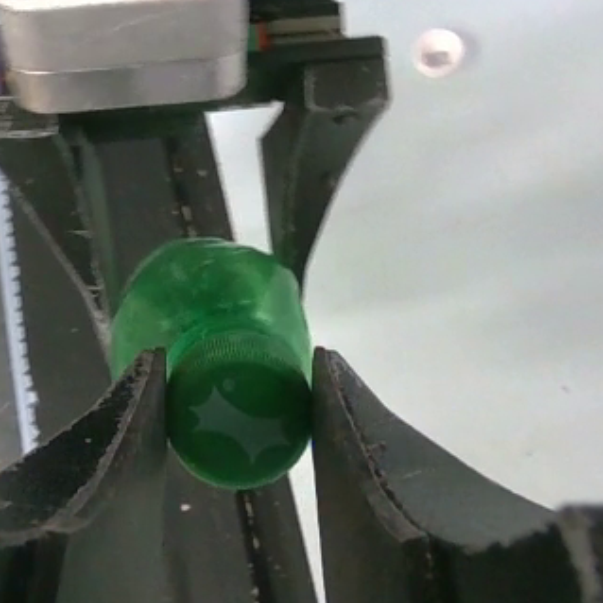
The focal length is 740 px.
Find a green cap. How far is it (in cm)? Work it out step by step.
Position in the image: (237, 401)
Opposite edges: (239, 333), (239, 488)
Apparent span = 488 - 333 = 155 px
Physical span ≈ 3.0 cm
Distance from the camera = focal length × physical span / apparent span = 740 × 3.0 / 155 = 14.3 cm
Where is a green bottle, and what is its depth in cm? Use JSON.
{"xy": [216, 303], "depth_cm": 17.9}
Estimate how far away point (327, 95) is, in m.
0.18
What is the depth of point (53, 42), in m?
0.12
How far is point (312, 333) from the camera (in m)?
0.45
